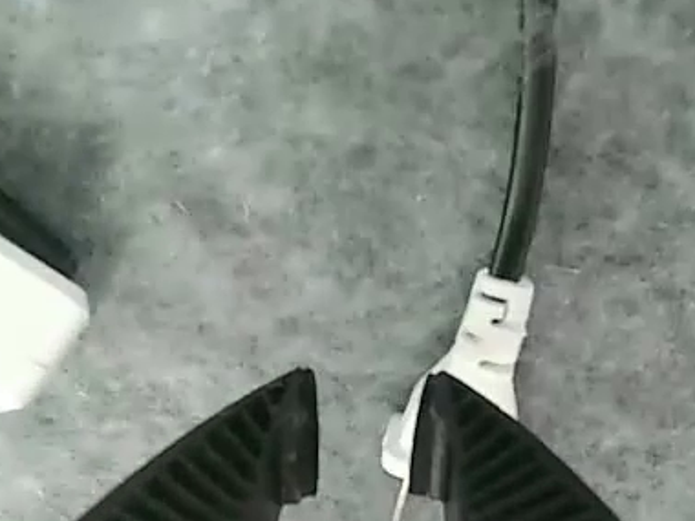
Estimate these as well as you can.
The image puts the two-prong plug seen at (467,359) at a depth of 144 mm.
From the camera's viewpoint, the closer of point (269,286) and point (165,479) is point (165,479).
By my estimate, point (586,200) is 138 mm from the camera.
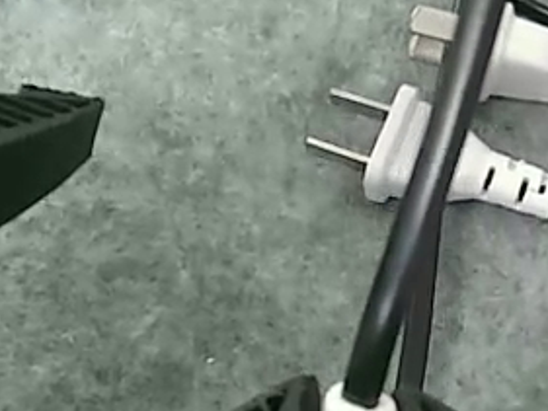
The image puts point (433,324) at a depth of 164 mm.
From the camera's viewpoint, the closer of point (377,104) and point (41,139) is point (41,139).
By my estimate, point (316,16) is 193 mm from the camera.
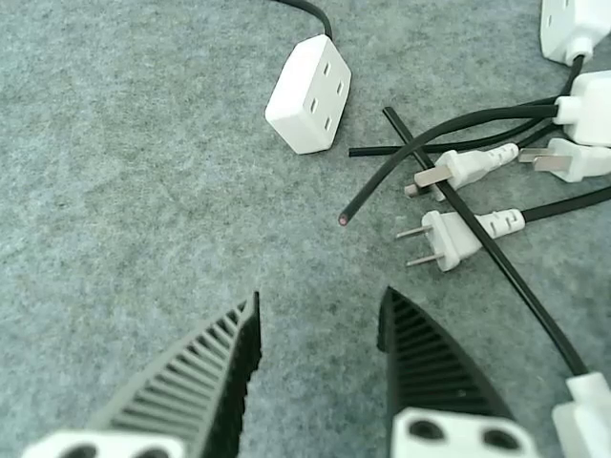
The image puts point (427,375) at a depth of 77 mm.
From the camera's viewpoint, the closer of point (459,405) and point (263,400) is point (459,405).
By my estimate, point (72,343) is 157 mm from the camera.
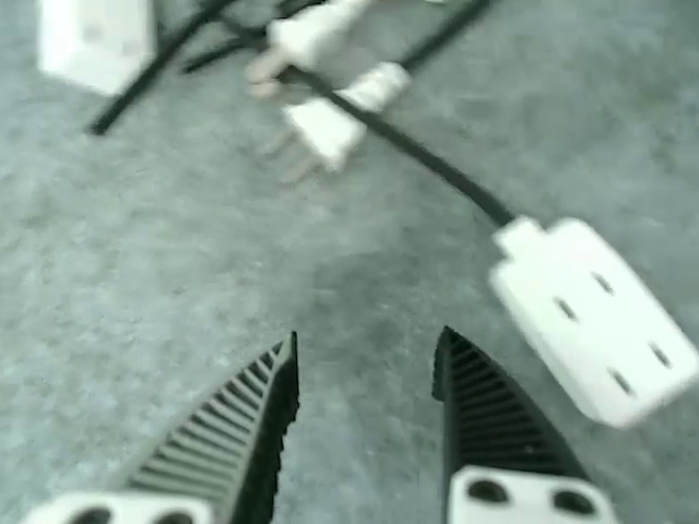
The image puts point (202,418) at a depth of 85 mm.
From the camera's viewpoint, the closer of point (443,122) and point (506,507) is point (506,507).
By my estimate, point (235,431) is 82 mm from the camera.
